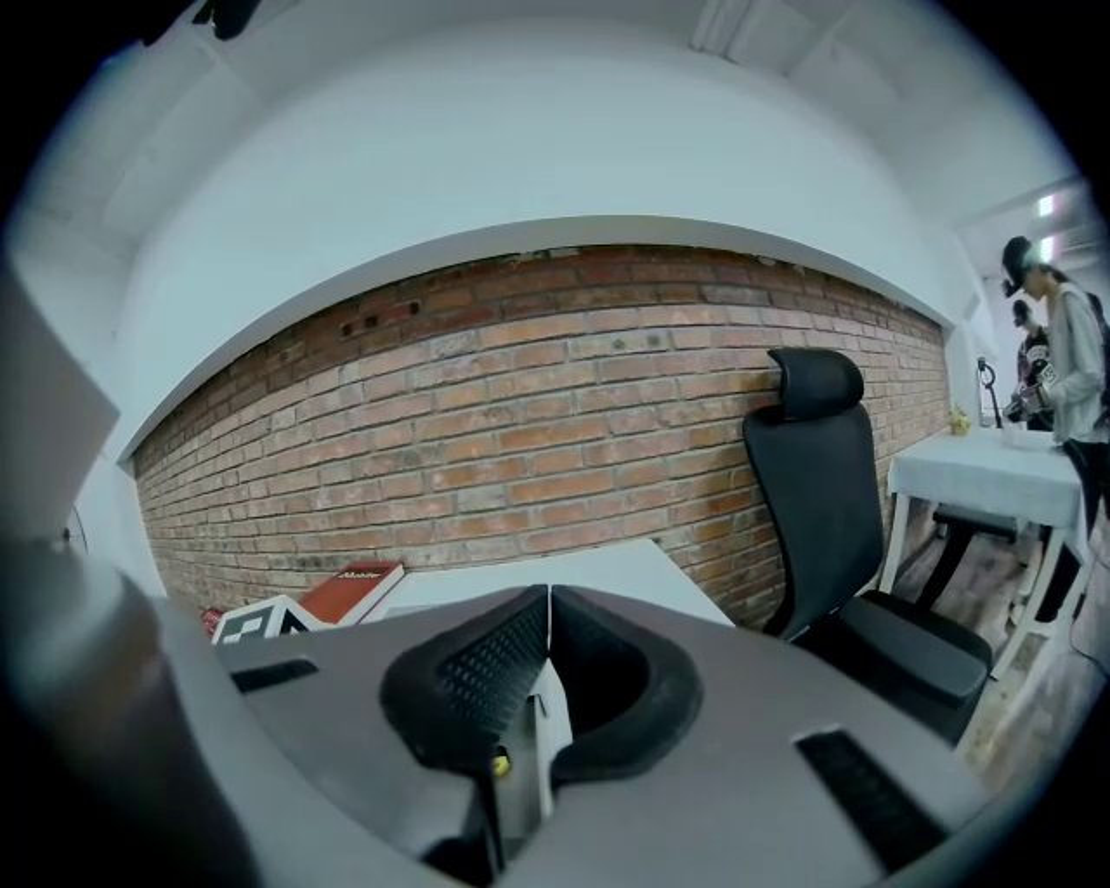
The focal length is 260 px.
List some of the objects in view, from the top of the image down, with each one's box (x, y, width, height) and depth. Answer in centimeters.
1. white table: [366, 539, 366, 87]; 45.1 cm
2. red book: [298, 562, 106, 64]; 38.6 cm

